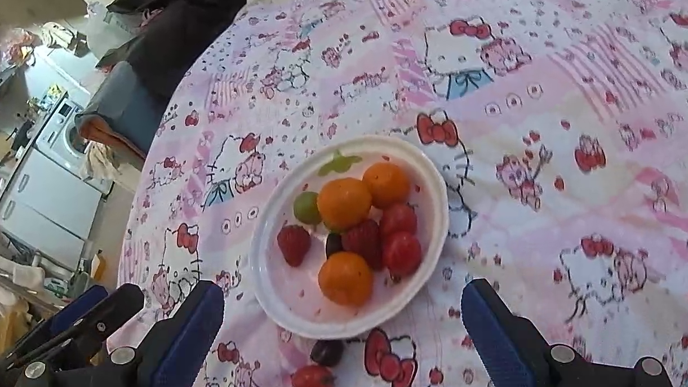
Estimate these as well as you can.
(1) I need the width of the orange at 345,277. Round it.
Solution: 4 centimetres
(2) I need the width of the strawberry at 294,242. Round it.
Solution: 3 centimetres
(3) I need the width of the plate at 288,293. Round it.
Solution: 19 centimetres
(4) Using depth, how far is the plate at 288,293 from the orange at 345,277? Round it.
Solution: 8 centimetres
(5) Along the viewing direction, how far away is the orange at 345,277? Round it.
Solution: 26 centimetres
